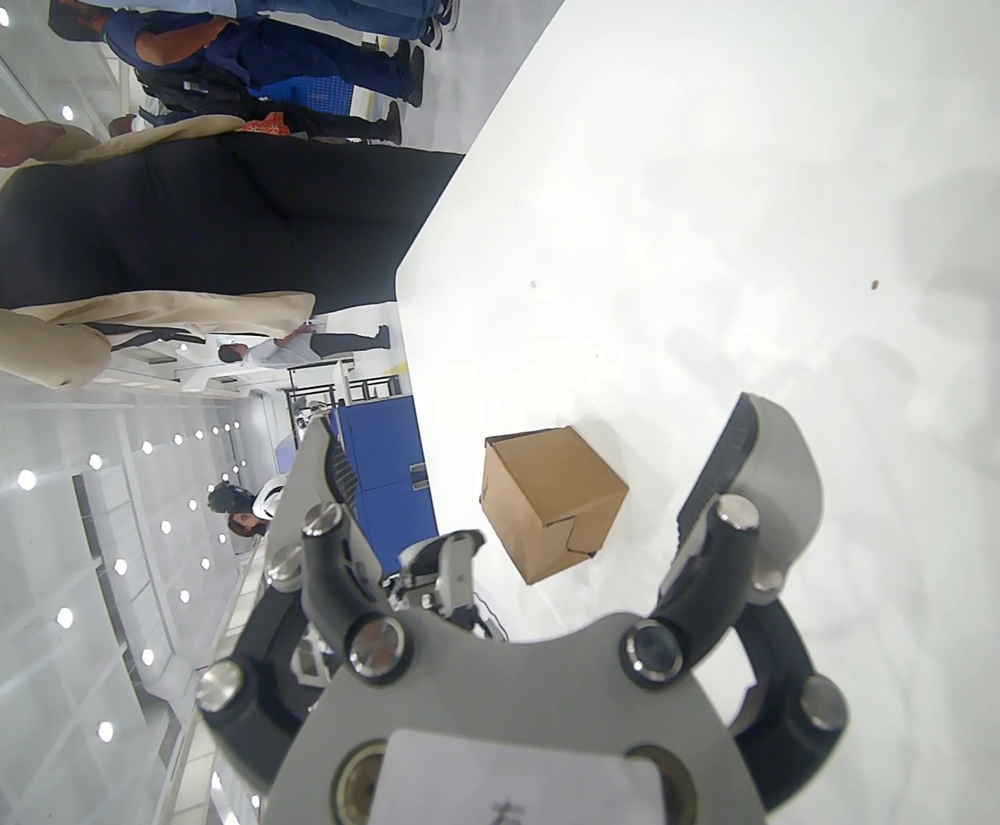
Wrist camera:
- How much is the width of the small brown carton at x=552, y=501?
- The small brown carton at x=552, y=501: about 10.5 cm.
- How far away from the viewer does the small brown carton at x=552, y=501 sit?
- 26.2 cm or so.
